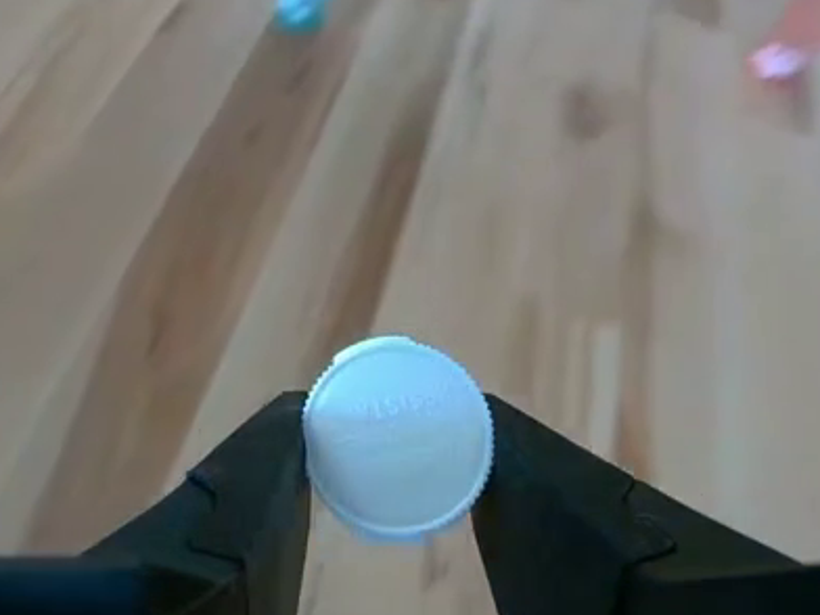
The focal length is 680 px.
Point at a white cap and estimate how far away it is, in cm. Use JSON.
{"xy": [400, 438], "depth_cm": 9.0}
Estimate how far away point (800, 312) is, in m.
0.265
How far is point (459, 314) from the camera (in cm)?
24.6
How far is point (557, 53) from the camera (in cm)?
33.0
